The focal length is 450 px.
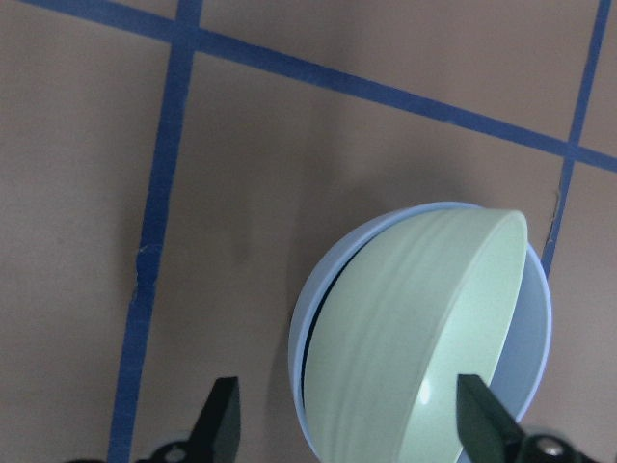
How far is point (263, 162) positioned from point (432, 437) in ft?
0.527

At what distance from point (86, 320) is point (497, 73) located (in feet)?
0.823

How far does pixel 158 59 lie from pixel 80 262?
9.4 centimetres

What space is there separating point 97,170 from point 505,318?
20.5 cm

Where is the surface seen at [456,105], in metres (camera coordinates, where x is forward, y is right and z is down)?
(0.249, 0.081, -0.071)

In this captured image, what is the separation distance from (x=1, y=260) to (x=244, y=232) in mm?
101

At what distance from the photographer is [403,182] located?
243mm

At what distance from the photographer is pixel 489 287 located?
0.223 metres

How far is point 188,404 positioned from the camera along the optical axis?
21.9 cm

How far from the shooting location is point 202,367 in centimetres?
21.8

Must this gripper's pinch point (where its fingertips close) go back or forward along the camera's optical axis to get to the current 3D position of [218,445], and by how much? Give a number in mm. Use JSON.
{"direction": "back", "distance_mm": 42}

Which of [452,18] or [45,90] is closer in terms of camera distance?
[45,90]

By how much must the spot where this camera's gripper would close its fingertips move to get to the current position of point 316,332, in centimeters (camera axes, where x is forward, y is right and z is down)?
(1.3, -1.0, -1.9)

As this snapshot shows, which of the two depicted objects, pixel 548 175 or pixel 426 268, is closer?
pixel 426 268

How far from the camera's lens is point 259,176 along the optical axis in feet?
0.702

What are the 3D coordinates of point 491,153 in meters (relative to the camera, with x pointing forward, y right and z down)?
(0.263, 0.106, -0.047)

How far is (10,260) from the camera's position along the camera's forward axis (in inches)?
7.19

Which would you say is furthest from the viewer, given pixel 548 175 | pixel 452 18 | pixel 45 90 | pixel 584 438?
pixel 584 438

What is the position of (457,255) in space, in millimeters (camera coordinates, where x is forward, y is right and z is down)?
(156, 51, 8)

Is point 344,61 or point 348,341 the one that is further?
point 344,61

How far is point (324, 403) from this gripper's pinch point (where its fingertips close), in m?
0.010

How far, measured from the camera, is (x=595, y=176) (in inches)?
11.71

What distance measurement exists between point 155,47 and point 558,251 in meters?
0.269

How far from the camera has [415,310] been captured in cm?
15.1

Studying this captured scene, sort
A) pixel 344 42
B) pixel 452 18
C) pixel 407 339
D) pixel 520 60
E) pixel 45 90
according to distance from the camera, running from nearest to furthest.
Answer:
pixel 407 339
pixel 45 90
pixel 344 42
pixel 452 18
pixel 520 60

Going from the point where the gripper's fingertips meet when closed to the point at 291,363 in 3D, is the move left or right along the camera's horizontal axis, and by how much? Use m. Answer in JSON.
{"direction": "left", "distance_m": 0.020}

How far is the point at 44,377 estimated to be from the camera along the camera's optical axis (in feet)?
0.637
